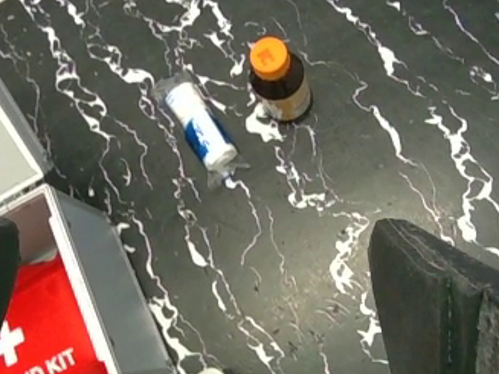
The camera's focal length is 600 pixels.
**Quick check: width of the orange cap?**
3.0 cm

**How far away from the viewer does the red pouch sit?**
48.9 cm

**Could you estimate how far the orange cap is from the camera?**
45.3 cm

